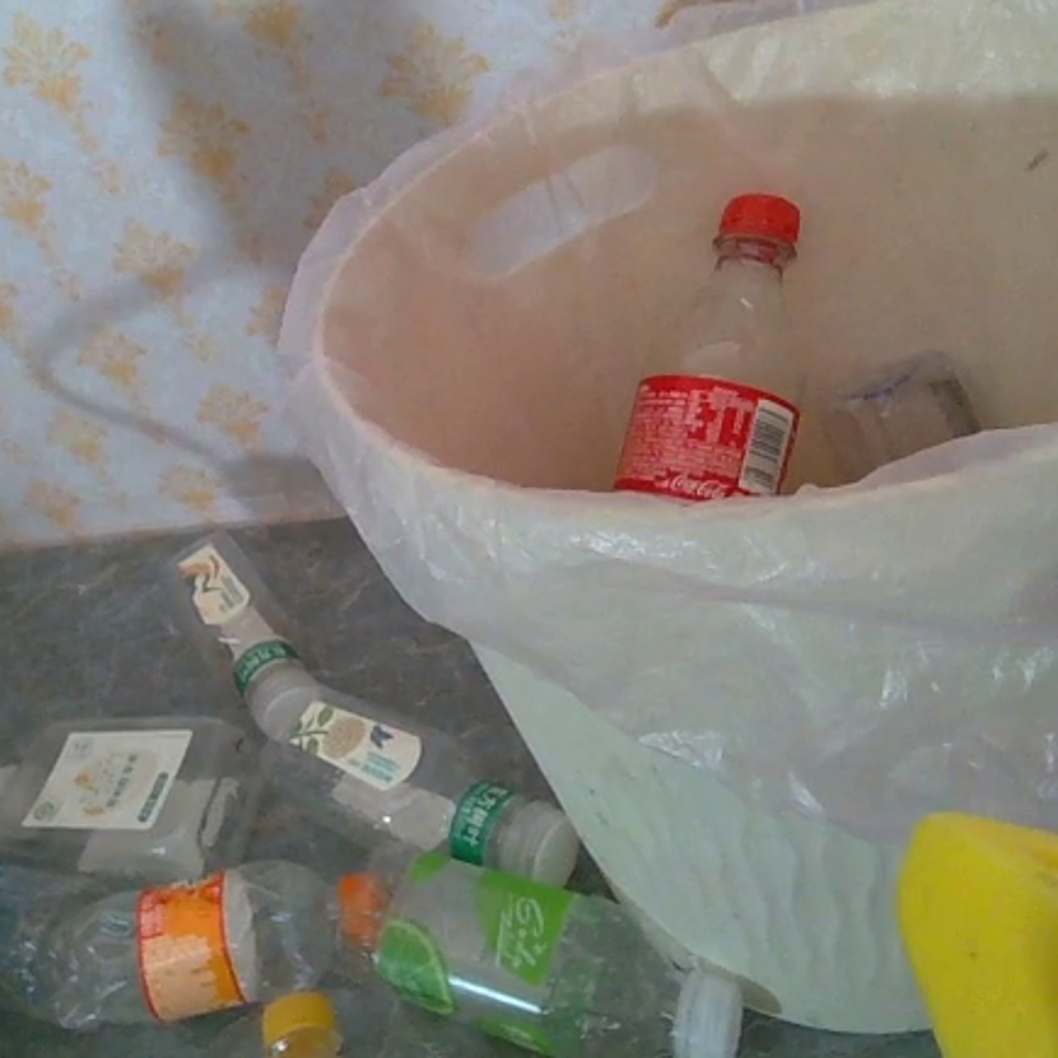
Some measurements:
Question: How much is the width of the bottle seen at (547, 969)? Report lengths in cm.
Answer: about 6.0 centimeters

Question: Give an estimate of the overall length of the bottle seen at (547, 969). Report lengths in cm.
Answer: about 18.3 centimeters

Question: Hey, which is nearer the camera, the white label seen at (113, 776) or the bottle seen at (547, 969)?
Answer: the bottle

